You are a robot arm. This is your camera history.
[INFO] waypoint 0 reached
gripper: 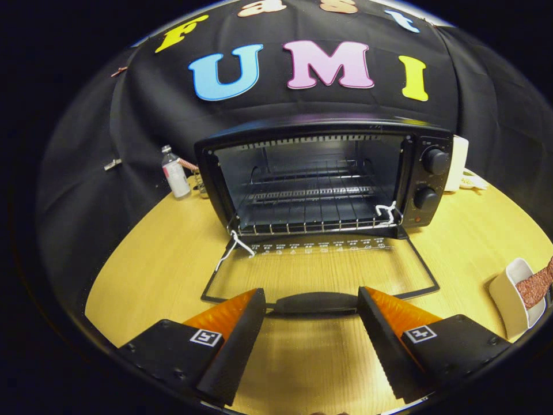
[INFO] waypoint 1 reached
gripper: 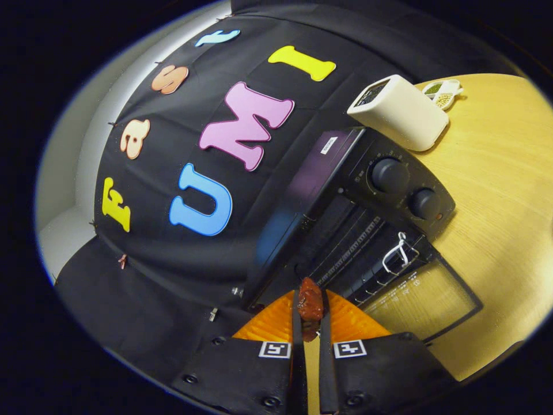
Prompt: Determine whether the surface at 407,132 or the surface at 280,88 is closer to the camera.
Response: The surface at 407,132.

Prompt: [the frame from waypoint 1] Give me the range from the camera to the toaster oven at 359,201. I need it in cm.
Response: 15.9 cm.

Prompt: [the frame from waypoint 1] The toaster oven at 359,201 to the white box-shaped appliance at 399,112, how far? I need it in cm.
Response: 22.9 cm.

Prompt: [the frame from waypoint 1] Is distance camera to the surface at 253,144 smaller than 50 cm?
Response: No.

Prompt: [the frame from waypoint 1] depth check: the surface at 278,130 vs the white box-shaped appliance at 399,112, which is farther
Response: The surface at 278,130.

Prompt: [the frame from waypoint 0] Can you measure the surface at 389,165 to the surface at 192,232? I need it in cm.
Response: 38.9 cm.

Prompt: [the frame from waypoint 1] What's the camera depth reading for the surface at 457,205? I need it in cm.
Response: 17.8 cm.

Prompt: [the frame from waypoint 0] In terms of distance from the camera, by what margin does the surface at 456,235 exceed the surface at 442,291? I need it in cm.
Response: 6.8 cm.

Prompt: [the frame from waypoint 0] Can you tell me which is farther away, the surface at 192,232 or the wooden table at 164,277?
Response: The surface at 192,232.

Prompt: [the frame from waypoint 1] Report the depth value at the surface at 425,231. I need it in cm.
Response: 16.6 cm.

